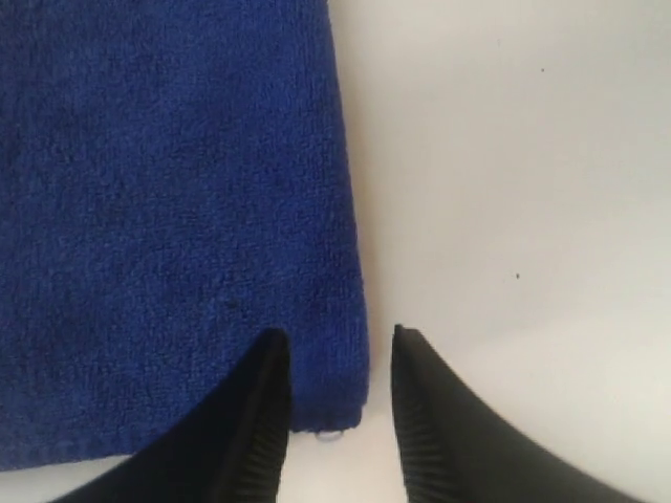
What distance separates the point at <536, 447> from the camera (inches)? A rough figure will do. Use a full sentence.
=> The point at <536, 447> lies at roughly 3 in from the camera.
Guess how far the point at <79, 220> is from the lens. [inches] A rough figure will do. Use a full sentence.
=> In this image, the depth of the point at <79, 220> is roughly 6 in.
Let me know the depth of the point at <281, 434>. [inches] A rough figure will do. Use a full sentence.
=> The z-distance from the camera to the point at <281, 434> is 4 in.
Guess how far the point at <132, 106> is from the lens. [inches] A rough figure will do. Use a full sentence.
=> In camera coordinates, the point at <132, 106> has a depth of 6 in.
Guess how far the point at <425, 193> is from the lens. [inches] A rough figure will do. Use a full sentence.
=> Along the camera's viewing axis, the point at <425, 193> is 6 in out.
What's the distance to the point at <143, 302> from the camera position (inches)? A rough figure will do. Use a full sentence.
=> Relative to the camera, the point at <143, 302> sits at a depth of 6 in.
